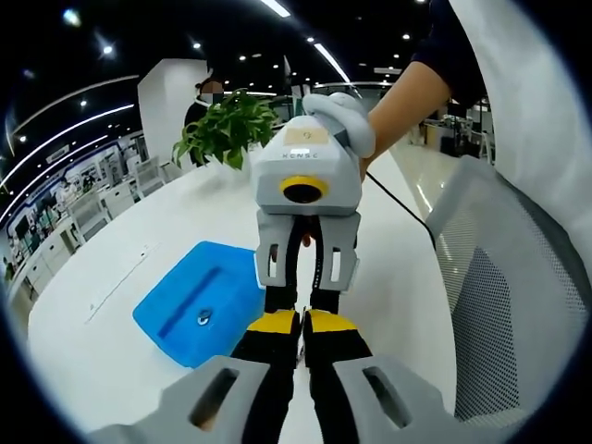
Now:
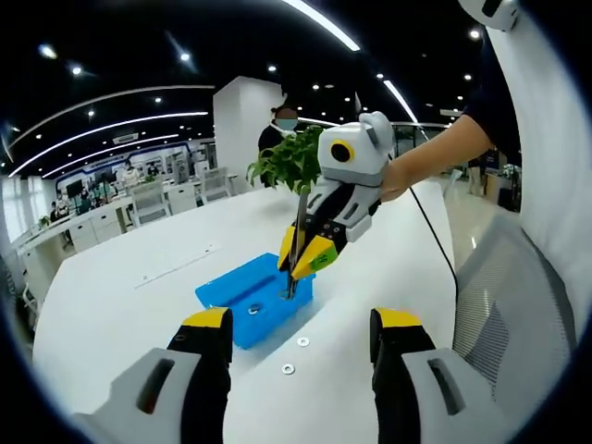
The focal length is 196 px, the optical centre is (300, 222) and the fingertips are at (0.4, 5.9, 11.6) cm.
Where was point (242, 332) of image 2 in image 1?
[196, 349]
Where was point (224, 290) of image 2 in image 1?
[166, 301]
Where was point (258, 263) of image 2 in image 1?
[195, 256]
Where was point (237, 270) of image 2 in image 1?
[173, 271]
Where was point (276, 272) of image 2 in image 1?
[219, 263]
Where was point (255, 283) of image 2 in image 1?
[198, 282]
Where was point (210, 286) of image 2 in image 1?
[149, 300]
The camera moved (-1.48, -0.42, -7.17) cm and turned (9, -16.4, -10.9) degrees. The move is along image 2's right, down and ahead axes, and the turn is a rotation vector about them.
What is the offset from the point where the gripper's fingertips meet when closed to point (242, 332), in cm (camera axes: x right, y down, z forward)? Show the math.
Match in image 1: (196, 349)
Lens distortion: too large to triangulate
Depth by eye ≈ 20.6 cm
Right of the camera ≈ -7.1 cm
Down from the camera ≈ 13.6 cm
From the fingertips = (right, down, depth) - fingertips = (-7.1, 13.6, 20.6) - (0.4, 5.9, 11.6) = (-7.5, 7.7, 9.0) cm
Would closing now pinch that exact spot? no
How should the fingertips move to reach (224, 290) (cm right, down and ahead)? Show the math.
Match in image 1: (166, 301)
Lens distortion: too large to triangulate
Depth by eye ≈ 30.4 cm
Right of the camera ≈ -13.1 cm
Down from the camera ≈ 11.8 cm
From the fingertips = (right, down, depth) - fingertips = (-13.1, 11.8, 30.4) - (0.4, 5.9, 11.6) = (-13.5, 5.9, 18.8) cm
Would closing now pinch that exact spot? no
